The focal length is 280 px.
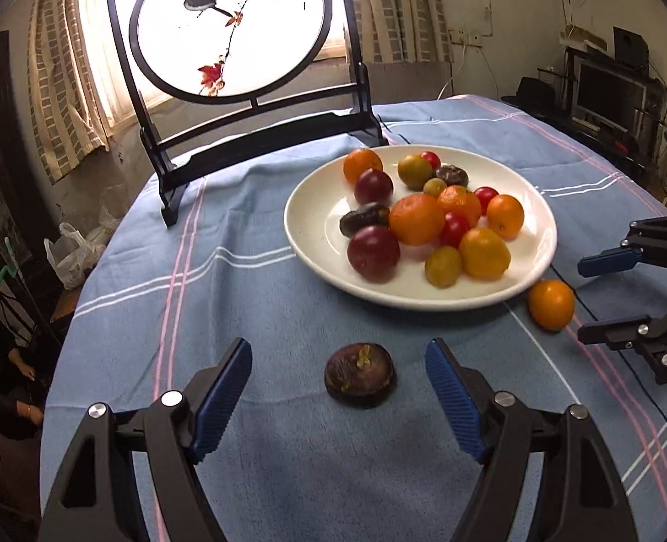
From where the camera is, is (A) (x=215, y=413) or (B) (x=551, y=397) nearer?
(A) (x=215, y=413)

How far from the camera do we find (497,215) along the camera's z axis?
211 mm

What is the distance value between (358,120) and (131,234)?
403 mm

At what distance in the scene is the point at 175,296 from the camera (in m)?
0.240

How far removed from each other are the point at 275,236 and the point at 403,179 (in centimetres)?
15.3

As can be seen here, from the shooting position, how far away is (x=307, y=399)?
0.523 feet

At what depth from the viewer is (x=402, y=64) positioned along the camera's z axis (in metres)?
0.911

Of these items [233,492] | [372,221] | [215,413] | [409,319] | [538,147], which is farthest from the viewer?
[538,147]

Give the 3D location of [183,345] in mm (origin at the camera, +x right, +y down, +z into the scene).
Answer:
(-121, 60, 199)

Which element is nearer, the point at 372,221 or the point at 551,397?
the point at 551,397

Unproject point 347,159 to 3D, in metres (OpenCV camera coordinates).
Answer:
(0.015, -0.121, 0.291)

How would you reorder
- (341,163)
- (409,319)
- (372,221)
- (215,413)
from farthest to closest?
(341,163) → (372,221) → (409,319) → (215,413)

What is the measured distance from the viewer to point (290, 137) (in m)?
0.404

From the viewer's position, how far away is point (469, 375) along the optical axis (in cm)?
8.4

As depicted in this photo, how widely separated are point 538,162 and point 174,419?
0.513 metres

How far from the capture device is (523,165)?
0.337m

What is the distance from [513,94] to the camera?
1007mm

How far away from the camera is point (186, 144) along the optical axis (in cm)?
95.2

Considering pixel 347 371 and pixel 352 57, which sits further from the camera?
pixel 352 57

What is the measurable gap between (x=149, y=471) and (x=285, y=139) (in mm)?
447

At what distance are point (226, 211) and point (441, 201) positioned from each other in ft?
0.821

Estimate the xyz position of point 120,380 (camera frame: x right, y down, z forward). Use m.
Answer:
(-0.183, 0.094, 0.176)

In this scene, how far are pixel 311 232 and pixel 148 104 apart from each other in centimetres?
108.7
